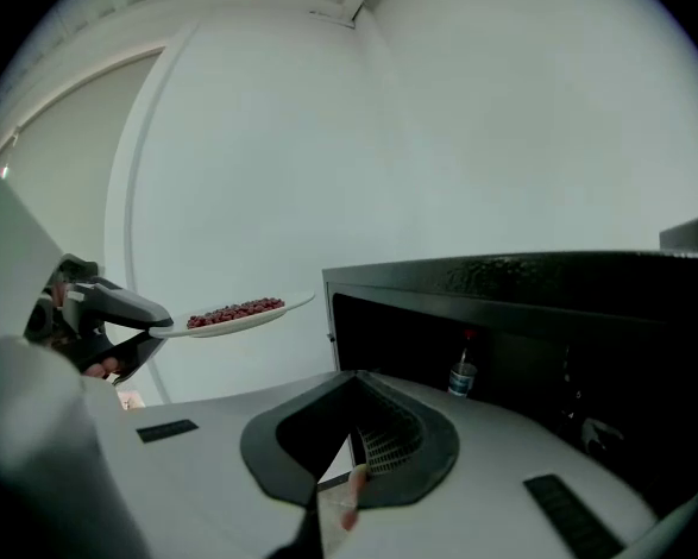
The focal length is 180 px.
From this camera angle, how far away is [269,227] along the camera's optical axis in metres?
0.496

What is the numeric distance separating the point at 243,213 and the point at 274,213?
0.090 metres

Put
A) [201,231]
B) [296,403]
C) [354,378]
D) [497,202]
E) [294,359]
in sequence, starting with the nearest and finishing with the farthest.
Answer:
[296,403], [354,378], [497,202], [201,231], [294,359]

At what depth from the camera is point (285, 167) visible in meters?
0.504

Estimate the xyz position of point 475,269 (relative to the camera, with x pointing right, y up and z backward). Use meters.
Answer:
(0.058, 0.005, -0.072)

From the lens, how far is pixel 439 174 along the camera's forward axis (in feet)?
1.544

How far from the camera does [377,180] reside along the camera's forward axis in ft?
2.089

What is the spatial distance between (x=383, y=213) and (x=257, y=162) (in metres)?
0.464

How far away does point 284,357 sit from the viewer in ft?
1.714

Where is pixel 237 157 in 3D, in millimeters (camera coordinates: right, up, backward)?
(-342, 372, -442)

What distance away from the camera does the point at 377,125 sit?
62.7cm

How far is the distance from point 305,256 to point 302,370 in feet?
1.213

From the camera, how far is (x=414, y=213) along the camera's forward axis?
576 millimetres

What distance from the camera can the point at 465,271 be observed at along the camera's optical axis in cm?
7.7

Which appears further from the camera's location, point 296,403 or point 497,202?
point 497,202

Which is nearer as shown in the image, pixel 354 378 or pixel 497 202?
pixel 354 378

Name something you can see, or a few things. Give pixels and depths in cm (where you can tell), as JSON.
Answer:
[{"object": "small bottle", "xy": [460, 370], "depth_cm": 32.8}, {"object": "plate", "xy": [236, 315]}]

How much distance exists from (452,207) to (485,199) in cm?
10.1
